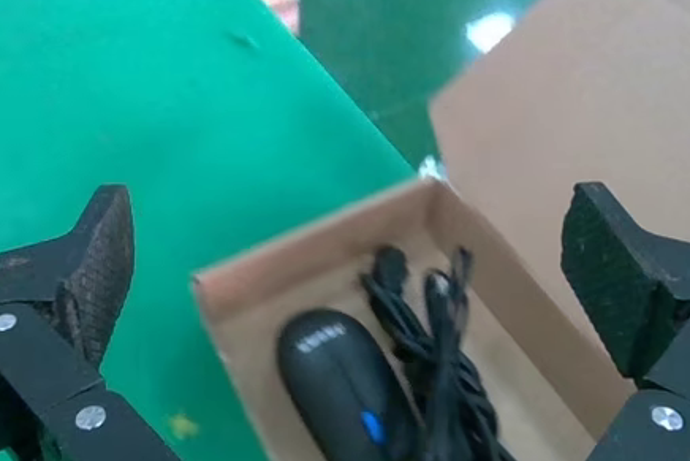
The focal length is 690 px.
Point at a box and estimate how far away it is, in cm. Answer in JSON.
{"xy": [265, 260], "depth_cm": 43.0}
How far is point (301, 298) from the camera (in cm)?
46.5
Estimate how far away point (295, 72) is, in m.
0.66
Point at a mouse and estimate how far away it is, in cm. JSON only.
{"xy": [339, 392], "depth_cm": 38.3}
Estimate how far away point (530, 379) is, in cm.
43.9
